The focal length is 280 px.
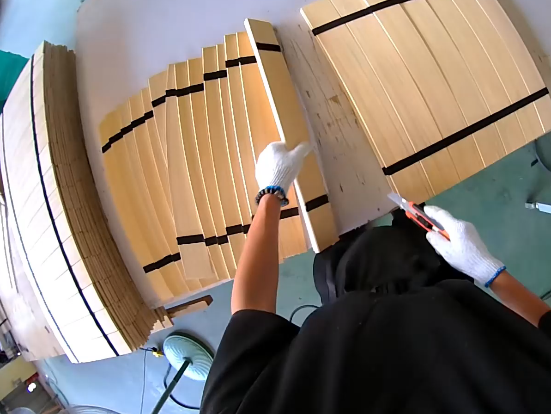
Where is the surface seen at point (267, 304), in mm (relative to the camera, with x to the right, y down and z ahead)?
(-17, 143, 405)

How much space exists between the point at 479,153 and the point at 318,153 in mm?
380

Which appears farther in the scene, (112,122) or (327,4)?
(112,122)

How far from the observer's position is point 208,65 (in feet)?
2.043

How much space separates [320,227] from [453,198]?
1.035 metres

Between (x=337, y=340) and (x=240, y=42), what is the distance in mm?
643

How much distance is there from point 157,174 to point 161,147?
0.068 m

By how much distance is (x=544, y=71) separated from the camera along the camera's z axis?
0.446 meters

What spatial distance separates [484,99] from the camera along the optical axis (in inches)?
19.23

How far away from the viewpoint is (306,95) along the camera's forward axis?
613 mm

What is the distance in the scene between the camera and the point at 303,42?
602 millimetres

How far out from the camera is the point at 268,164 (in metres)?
0.532

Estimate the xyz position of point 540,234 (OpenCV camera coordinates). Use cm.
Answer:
(153.3, 20.1, 112.5)

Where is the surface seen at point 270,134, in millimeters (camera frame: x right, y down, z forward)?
(-14, -154, 602)

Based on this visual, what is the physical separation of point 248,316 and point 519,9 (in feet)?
3.268

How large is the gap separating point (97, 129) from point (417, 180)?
0.926m

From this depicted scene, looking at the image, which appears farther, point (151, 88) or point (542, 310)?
point (151, 88)

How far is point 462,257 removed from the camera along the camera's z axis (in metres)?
0.372

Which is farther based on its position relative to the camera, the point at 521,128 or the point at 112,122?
the point at 112,122

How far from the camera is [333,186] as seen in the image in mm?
626

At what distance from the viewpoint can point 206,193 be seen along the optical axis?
64.9 cm
